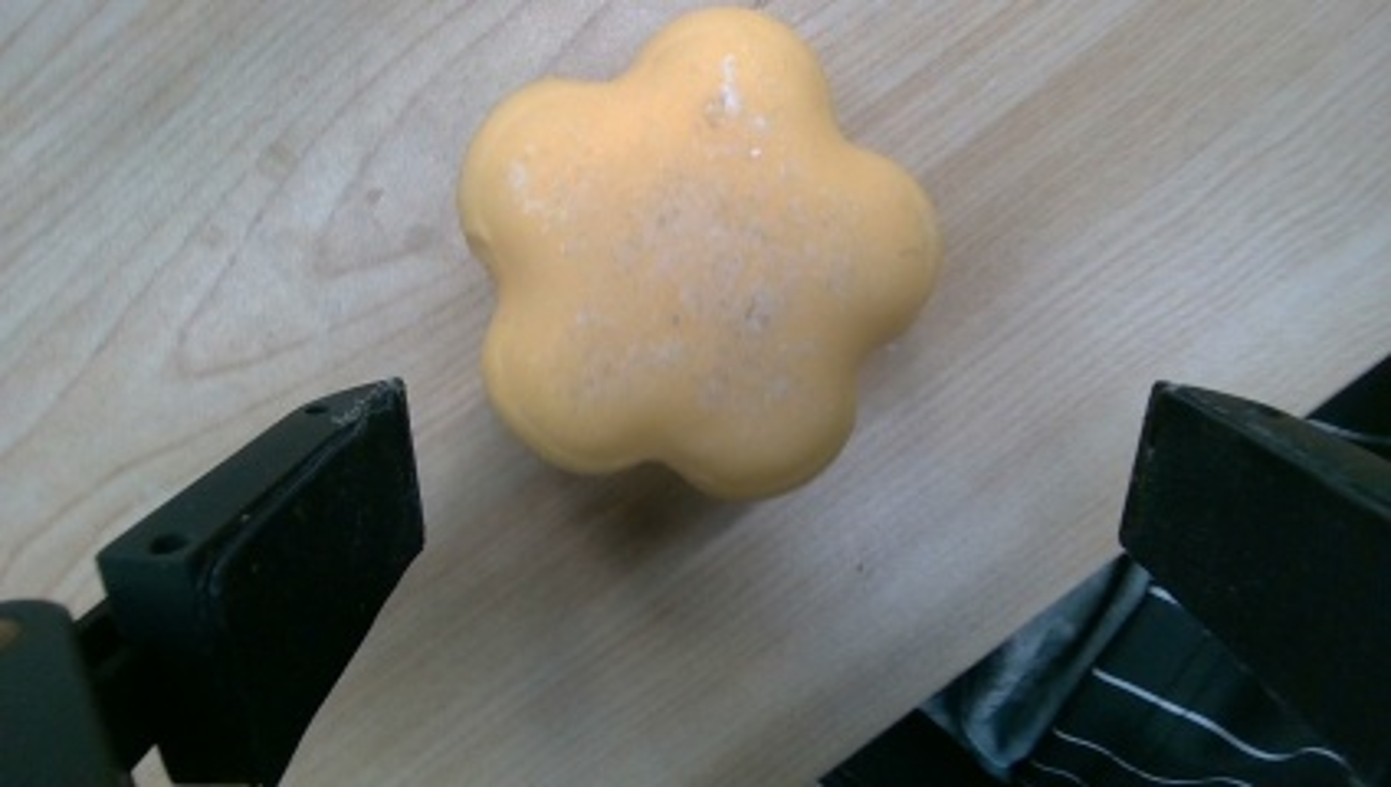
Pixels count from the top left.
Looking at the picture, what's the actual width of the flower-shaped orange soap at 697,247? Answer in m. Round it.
Approx. 0.06 m.
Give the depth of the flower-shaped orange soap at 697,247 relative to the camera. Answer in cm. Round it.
Approx. 9 cm.
